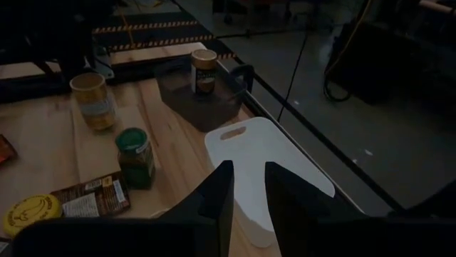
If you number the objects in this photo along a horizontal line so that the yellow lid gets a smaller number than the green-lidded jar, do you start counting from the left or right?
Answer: left
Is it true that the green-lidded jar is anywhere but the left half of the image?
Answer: no
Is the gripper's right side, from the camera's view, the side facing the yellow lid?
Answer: no
